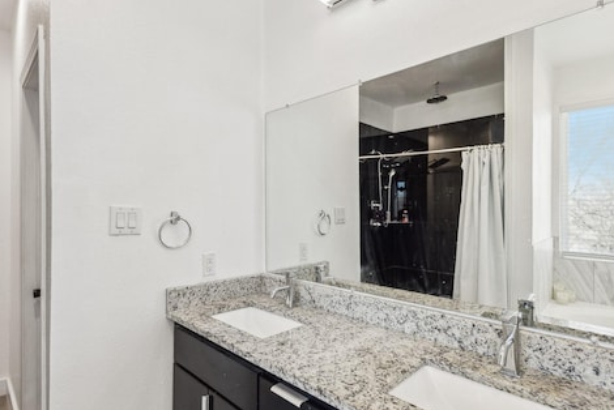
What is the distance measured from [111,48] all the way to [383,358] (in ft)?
5.17

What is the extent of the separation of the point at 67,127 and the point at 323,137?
3.64 feet

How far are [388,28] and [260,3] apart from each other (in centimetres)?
92

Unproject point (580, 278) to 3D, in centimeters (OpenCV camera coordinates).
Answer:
(80, 22, 108)

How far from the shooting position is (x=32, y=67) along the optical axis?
5.46ft

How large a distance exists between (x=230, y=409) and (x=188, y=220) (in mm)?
844

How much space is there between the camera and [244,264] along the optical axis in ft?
6.35

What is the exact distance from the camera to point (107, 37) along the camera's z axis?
4.81 feet

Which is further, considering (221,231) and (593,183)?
(221,231)

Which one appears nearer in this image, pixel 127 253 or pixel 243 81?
pixel 127 253

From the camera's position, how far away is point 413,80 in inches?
57.3

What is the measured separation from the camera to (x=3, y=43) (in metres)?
2.58

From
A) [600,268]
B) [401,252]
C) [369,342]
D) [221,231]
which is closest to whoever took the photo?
[600,268]

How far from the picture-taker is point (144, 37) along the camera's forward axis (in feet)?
5.16

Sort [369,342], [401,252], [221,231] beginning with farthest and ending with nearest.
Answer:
1. [221,231]
2. [401,252]
3. [369,342]

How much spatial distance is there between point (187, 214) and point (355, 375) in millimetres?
1074

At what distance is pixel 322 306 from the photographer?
1676 millimetres

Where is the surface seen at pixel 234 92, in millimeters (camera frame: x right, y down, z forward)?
(-389, -597, 1912)

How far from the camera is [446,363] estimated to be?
1.09 m

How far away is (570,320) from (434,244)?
0.47m

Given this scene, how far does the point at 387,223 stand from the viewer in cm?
158

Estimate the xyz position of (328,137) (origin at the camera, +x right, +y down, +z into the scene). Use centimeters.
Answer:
(10, -33, 182)
